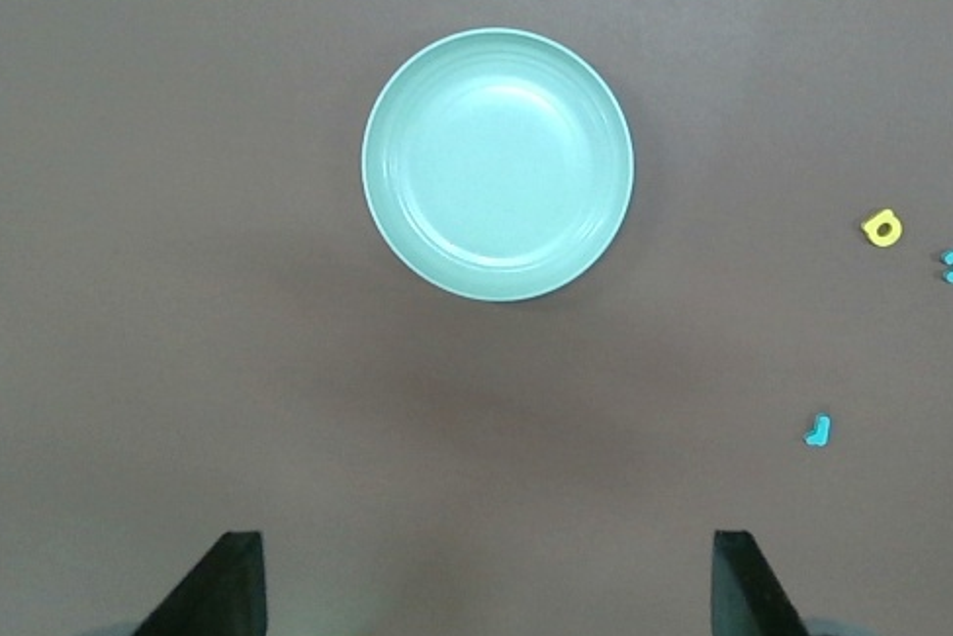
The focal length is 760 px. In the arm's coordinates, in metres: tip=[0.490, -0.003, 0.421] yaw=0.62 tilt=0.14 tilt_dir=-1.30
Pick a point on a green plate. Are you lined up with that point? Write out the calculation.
Green plate: pixel (496, 143)
Where the gripper would land: (550, 220)
Offset right in the picture ≈ -0.040 m
Offset up in the picture ≈ 0.058 m
Picture right, in the arm's axes = (cos(yaw), sin(yaw)) = (cos(0.62), sin(0.62)) = (0.814, 0.581)
Picture up, in the arm's axes = (-sin(yaw), cos(yaw)) = (-0.581, 0.814)
Move = offset right × picture right + offset up × picture up = -0.040 × (0.814, 0.581) + 0.058 × (-0.581, 0.814) = (-0.066, 0.024) m
New position = tip + move = (0.490, -0.003) + (-0.066, 0.024) = (0.424, 0.021) m
Distance to move = √((-0.066)² + 0.024²) = 0.070 m
Lined up (within 0.02 m)? 0.070 ≥ 0.02, so no
